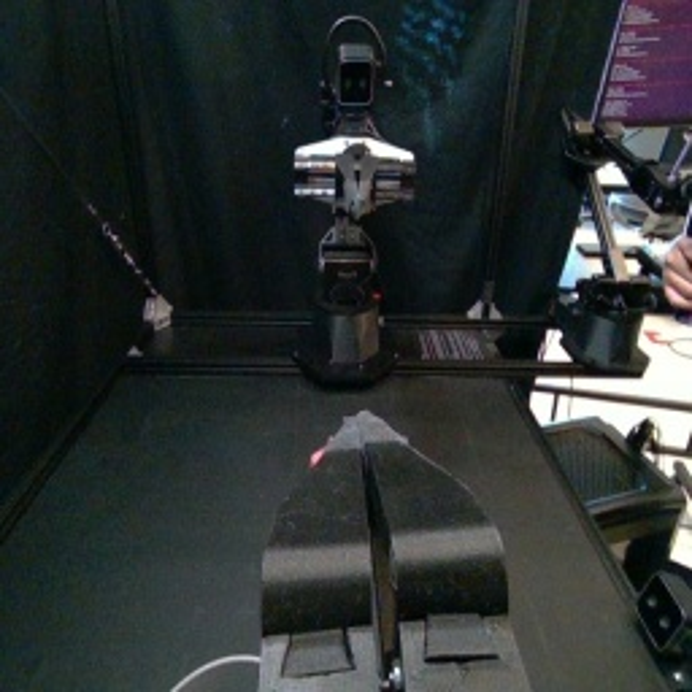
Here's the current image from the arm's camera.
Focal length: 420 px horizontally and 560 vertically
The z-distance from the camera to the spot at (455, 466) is 24.2in.
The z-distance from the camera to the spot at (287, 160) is 38.3in.
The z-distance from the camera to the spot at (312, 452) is 24.7in.
